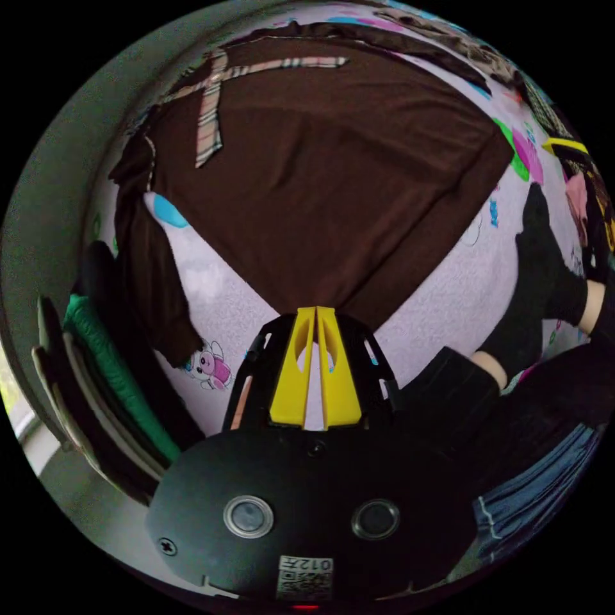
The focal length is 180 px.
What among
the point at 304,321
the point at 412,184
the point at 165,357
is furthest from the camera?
the point at 165,357

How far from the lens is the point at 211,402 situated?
328 mm

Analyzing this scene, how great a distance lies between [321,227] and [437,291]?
0.180 m

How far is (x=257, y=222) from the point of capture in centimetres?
21.9

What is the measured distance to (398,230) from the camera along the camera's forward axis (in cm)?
19.6

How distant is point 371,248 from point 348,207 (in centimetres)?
5.9

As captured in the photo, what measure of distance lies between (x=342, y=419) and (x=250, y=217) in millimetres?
249

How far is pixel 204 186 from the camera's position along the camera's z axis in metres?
0.209

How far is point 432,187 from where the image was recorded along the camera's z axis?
6.66 inches

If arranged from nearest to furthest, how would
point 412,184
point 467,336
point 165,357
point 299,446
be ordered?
point 299,446
point 412,184
point 467,336
point 165,357

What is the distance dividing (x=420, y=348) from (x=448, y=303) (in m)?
0.078

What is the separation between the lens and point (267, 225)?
0.219 meters

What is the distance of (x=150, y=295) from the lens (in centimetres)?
25.4

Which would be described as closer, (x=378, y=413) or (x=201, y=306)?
(x=378, y=413)

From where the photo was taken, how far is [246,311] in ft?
0.853

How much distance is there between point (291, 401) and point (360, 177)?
0.246 m

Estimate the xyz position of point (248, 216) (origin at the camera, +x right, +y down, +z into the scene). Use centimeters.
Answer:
(-8.5, -13.1, 21.8)

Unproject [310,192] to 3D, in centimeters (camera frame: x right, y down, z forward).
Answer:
(0.0, -15.2, 19.9)

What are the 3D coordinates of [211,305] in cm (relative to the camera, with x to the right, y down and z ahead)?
(-15.9, -1.1, 26.6)

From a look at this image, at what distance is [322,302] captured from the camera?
0.778 feet

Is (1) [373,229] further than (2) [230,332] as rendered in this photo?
No

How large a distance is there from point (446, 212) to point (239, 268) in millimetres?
299
